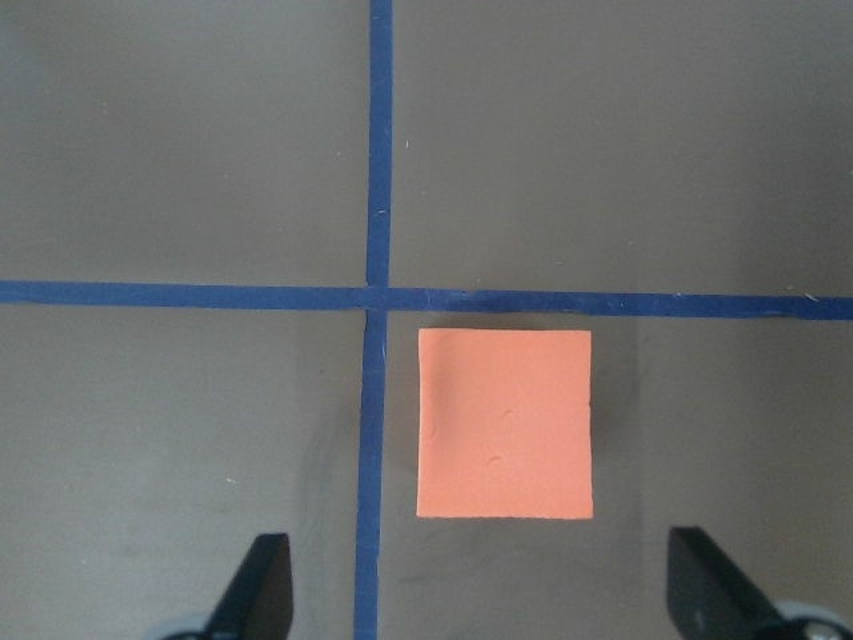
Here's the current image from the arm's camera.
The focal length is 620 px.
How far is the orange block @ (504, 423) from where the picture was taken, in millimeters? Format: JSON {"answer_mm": 205}
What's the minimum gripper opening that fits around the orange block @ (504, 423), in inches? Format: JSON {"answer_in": 2.2}
